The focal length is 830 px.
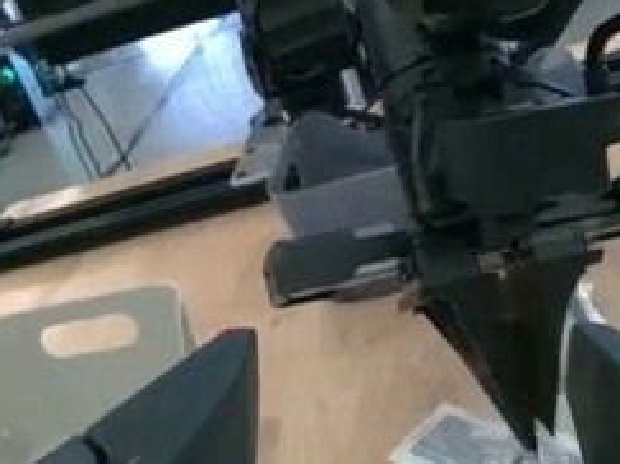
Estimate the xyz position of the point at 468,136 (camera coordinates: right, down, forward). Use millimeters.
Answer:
(52, -32, 270)

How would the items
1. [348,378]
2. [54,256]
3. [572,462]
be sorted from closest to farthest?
[572,462] → [348,378] → [54,256]

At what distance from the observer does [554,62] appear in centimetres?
55.4

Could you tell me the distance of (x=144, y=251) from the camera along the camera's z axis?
0.685 metres

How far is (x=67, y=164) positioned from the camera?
3833mm

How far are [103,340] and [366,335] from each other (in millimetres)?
153

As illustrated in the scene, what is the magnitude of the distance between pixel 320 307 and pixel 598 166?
265mm

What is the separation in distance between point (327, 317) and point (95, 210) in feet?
1.146

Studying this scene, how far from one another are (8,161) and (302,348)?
4.110 meters

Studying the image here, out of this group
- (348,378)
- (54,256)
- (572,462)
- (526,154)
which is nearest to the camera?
(526,154)

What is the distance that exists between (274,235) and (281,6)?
170 millimetres

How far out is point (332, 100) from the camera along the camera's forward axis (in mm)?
673

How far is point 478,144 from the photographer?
0.884 ft

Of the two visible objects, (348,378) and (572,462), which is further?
(348,378)

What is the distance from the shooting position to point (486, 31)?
312 millimetres

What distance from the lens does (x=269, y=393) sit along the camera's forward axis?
449mm

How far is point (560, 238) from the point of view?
0.313 metres

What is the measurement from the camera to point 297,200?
0.479 m

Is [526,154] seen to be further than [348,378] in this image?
No

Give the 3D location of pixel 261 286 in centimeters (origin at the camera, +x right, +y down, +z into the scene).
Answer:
(-3.3, 3.7, 56.3)

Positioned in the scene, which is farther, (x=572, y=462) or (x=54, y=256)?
(x=54, y=256)

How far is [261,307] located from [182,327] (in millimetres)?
140

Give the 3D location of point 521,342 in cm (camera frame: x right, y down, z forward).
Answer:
(8.3, 4.3, 32.2)
